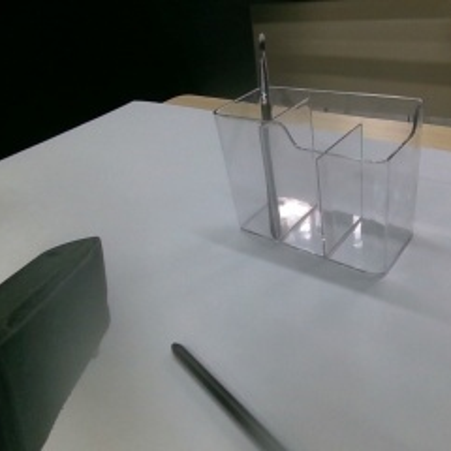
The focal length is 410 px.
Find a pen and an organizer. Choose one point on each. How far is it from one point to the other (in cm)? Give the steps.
Pen: pixel (254, 427), depth ≈ 19.5 cm
Organizer: pixel (324, 162), depth ≈ 24.2 cm
Offset in the image plane ≈ 14.0 cm
Depth offset = 24.2 − 19.5 = 4.7 cm
Total distance = √(offset in the image plane² + depth offset²) = √(14.0² + 4.7²) = 14.8 cm
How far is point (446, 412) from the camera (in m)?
0.19
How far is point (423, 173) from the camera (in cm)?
36.2
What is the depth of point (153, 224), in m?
0.36
